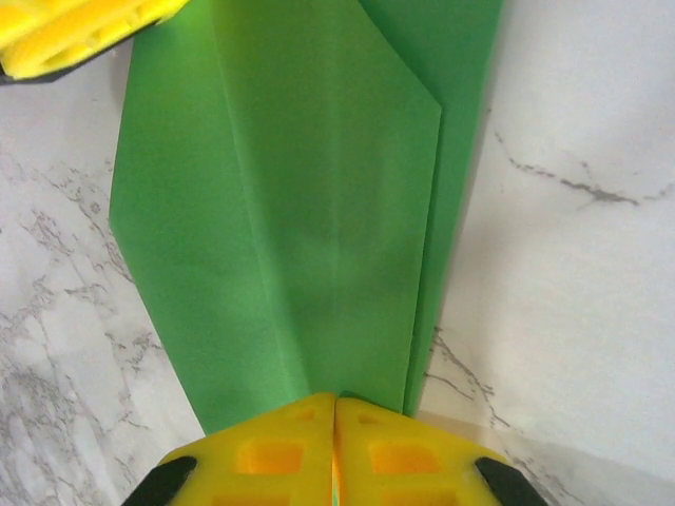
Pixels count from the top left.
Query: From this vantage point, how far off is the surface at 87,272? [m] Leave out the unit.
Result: 0.146
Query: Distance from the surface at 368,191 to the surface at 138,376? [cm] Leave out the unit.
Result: 10.6
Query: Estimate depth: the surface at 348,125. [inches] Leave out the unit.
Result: 3.1
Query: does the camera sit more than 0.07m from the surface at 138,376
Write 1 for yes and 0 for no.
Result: 1
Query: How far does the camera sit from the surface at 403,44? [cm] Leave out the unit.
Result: 7.2
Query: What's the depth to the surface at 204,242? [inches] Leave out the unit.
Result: 4.3
